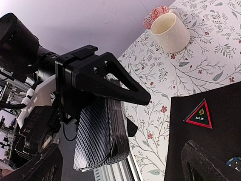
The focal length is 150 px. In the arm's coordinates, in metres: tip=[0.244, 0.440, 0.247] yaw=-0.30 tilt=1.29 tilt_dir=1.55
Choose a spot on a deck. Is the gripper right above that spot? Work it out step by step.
Deck: at (98, 134)
Going straight down, the gripper lands at: (203, 161)
Offset right in the image ≈ -0.034 m
Offset up in the image ≈ 0.023 m
Image right, in the arm's axes = (cos(yaw), sin(yaw)) = (cos(-0.30), sin(-0.30)) = (0.955, -0.296)
Image up, in the arm's axes = (-sin(yaw), cos(yaw)) = (0.296, 0.955)
Move = offset right · image right + offset up · image up = -0.034 · (0.955, -0.296) + 0.023 · (0.296, 0.955) = (-0.026, 0.032) m
New position = tip + move = (0.244, 0.440) + (-0.026, 0.032) = (0.218, 0.472) m
Distance to move = √((-0.026)² + 0.032²) = 0.041 m
Lined up (within 0.02 m)? 0.041 ≥ 0.02, so no
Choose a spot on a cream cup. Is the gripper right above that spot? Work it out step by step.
Cream cup: at (169, 29)
Going straight down, the gripper lands at: (203, 161)
Offset right in the image ≈ 0.045 m (measured in the arm's xy plane; from this camera angle, the point appears left of the landing spot)
Offset up in the image ≈ 0.305 m
Image right, in the arm's axes = (cos(yaw), sin(yaw)) = (cos(-0.30), sin(-0.30)) = (0.955, -0.296)
Image up, in the arm's axes = (-sin(yaw), cos(yaw)) = (0.296, 0.955)
Move = offset right · image right + offset up · image up = 0.045 · (0.955, -0.296) + 0.305 · (0.296, 0.955) = (0.133, 0.278) m
New position = tip + move = (0.244, 0.440) + (0.133, 0.278) = (0.377, 0.718) m
Distance to move = √(0.133² + 0.278²) = 0.308 m
Lined up (within 0.02 m)? 0.308 ≥ 0.02, so no
